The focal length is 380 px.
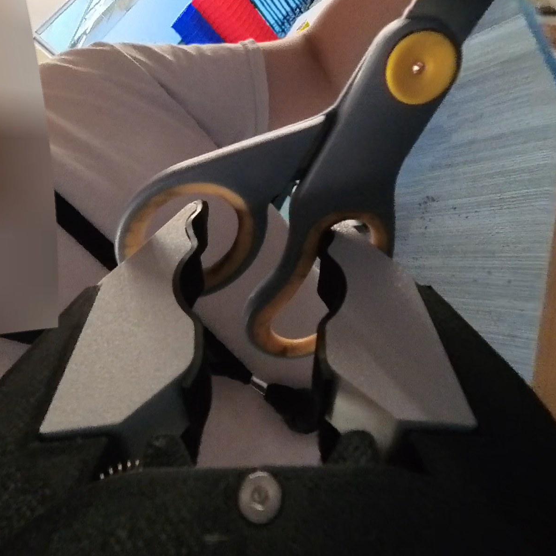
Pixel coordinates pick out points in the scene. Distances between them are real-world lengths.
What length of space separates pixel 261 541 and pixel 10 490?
0.037 m

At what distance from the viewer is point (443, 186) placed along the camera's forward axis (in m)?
1.818

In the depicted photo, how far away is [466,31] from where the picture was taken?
8.2cm

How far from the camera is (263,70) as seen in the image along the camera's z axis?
1.149ft

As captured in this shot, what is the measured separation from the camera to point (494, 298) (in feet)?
4.593

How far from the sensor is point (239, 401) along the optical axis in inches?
11.57

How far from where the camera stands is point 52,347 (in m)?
0.077

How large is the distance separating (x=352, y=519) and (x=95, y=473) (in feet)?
0.124

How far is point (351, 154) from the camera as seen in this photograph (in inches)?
3.77

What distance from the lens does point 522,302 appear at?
4.367 ft

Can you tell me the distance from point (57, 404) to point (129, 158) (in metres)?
0.268

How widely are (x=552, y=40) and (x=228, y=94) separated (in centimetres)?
31.4

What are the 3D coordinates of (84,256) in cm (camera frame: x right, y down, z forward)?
(-13.9, -1.6, 26.3)

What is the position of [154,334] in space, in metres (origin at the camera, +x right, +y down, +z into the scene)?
(-0.026, 0.011, 0.080)

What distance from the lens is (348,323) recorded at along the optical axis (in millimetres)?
84

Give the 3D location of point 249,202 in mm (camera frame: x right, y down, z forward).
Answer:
(-8, -22, 106)
